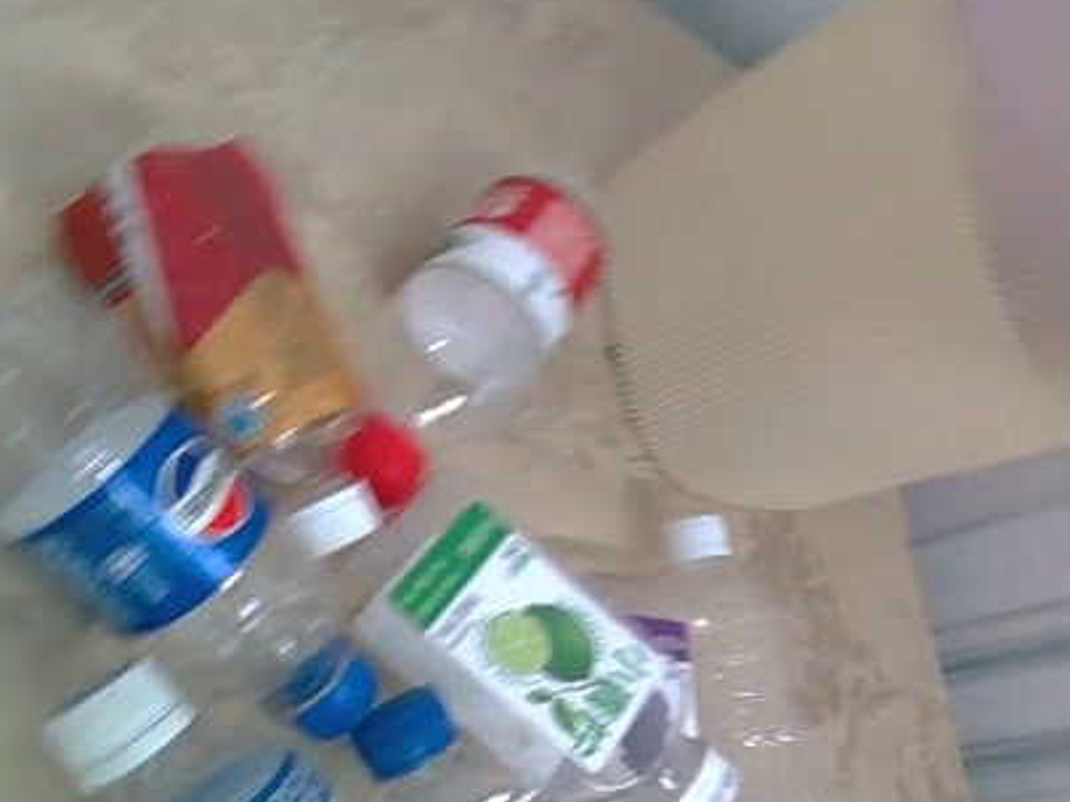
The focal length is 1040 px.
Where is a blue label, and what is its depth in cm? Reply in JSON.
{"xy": [171, 527], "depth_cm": 26.8}
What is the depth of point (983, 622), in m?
0.82
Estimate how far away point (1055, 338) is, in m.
0.42
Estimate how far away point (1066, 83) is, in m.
0.39
